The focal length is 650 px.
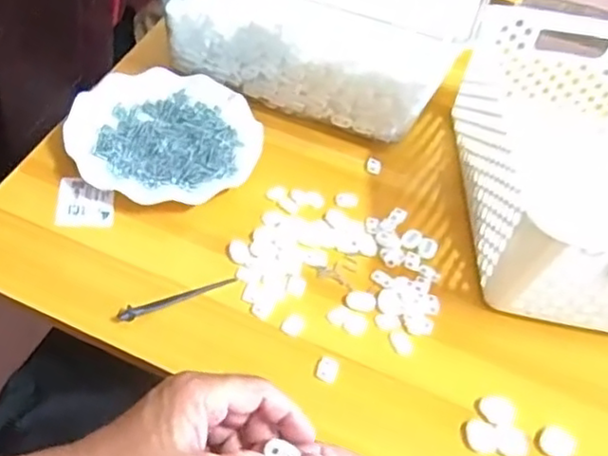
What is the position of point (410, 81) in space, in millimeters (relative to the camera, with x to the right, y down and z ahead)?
(90, -132, 619)

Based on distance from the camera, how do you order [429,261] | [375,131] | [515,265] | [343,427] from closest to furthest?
[343,427]
[515,265]
[429,261]
[375,131]

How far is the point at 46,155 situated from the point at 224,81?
0.201 m

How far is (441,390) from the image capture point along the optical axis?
512mm

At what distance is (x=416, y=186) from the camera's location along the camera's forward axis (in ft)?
2.164

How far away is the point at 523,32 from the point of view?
697 millimetres

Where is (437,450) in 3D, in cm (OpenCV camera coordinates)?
(8.9, 15.8, 48.8)

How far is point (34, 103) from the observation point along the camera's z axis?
1023mm

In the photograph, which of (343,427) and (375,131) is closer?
(343,427)

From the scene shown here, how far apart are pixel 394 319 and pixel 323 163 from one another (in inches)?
7.30

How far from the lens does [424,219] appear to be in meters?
0.631

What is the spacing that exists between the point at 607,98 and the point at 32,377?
63.0 centimetres

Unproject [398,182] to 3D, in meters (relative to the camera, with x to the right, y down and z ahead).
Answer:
(0.085, -0.044, 0.660)

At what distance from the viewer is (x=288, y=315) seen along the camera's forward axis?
0.524m

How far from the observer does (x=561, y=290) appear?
533mm

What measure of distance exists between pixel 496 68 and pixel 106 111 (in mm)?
399

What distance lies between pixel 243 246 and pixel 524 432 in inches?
9.69

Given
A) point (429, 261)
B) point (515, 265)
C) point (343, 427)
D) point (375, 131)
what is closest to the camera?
point (343, 427)

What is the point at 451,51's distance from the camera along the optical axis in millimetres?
596

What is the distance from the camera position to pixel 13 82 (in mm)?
947

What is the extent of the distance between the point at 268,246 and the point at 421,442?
0.625 feet

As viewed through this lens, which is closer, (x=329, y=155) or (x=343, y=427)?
(x=343, y=427)

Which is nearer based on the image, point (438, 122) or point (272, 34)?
point (272, 34)
